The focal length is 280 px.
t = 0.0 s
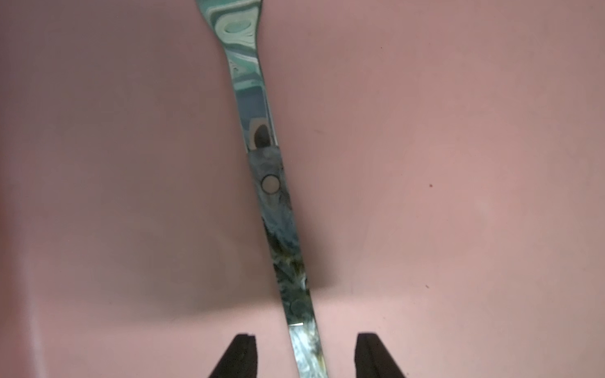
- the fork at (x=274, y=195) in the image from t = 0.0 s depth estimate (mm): 108
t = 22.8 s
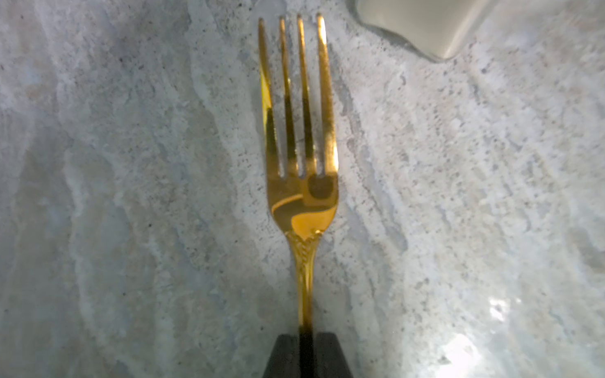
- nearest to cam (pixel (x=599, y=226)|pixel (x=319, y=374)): pixel (x=319, y=374)
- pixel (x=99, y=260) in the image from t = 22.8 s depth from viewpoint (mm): 109
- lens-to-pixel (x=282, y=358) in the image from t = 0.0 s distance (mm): 119
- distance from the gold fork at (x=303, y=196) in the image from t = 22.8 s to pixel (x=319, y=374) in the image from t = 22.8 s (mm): 52
